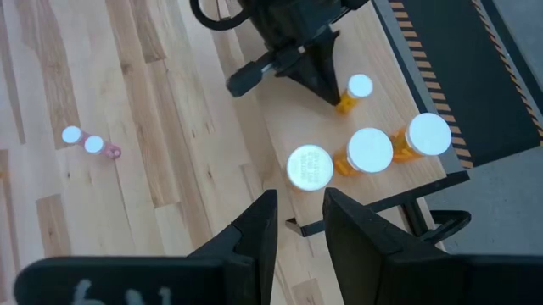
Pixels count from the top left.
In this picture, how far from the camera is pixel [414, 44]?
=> 1502mm
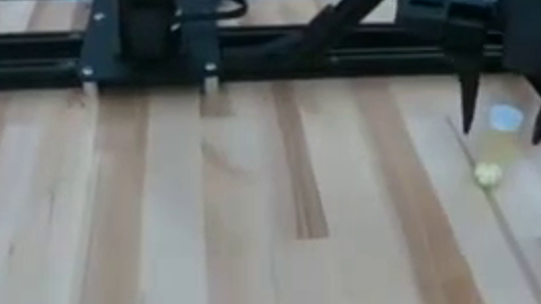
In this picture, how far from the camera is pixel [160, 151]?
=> 534mm
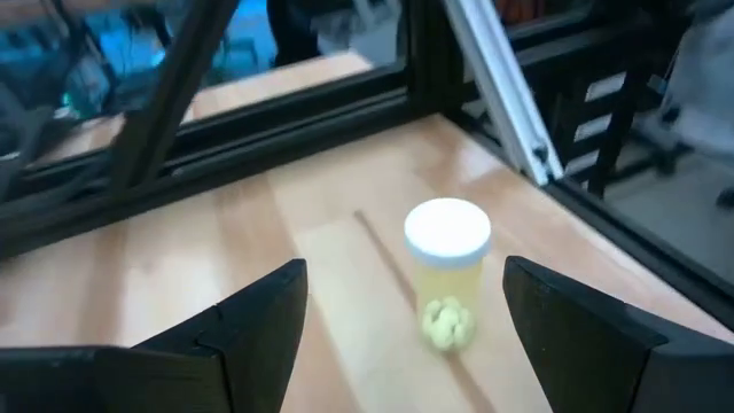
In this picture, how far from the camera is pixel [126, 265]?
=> 210mm
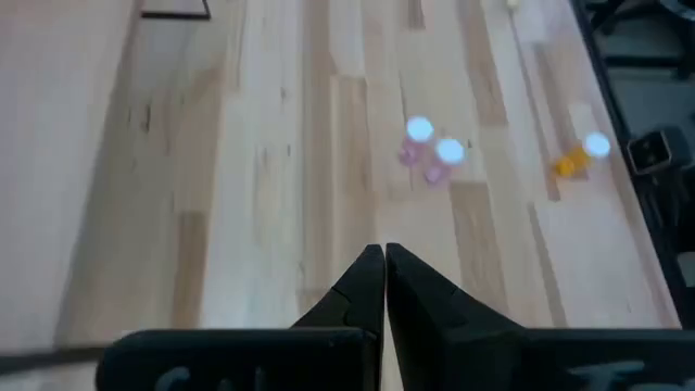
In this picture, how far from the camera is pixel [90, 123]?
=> 233mm
